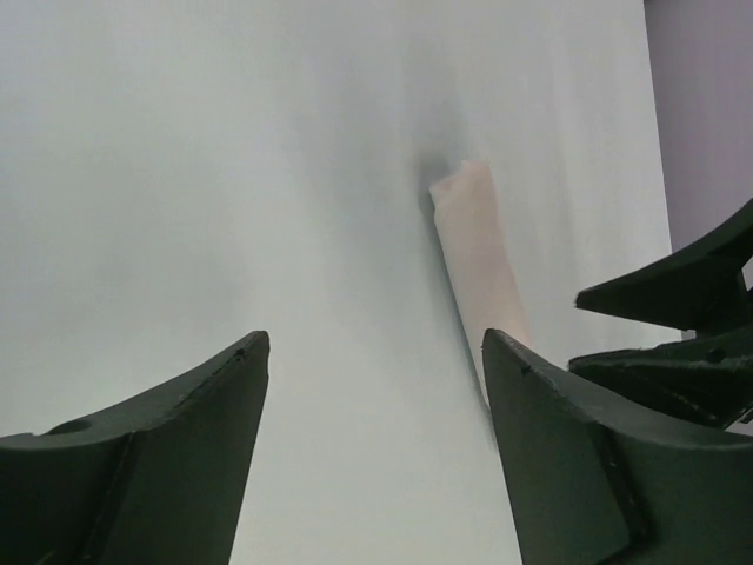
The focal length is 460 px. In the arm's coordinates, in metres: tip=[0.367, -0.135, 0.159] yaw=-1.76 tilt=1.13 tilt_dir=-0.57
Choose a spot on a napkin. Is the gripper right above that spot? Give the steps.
Napkin: at (481, 252)
Spot straight below the gripper: (215, 335)
Offset right in the picture ~ 0.225 m
Offset up in the picture ~ 0.070 m
Picture right, in the arm's axes = (cos(yaw), sin(yaw)) = (cos(-1.76), sin(-1.76)) = (-0.188, -0.982)
Picture up, in the arm's axes = (-sin(yaw), cos(yaw)) = (0.982, -0.188)
Move = offset right * picture right + offset up * picture up = 0.225 * (-0.188, -0.982) + 0.070 * (0.982, -0.188) = (0.026, -0.234) m
New position = tip + move = (0.367, -0.135) + (0.026, -0.234) = (0.393, -0.369) m
Length of the move = sqrt(0.026**2 + (-0.234)**2) = 0.235 m
Lined up (within 0.02 m)? 0.235 >= 0.02, so no
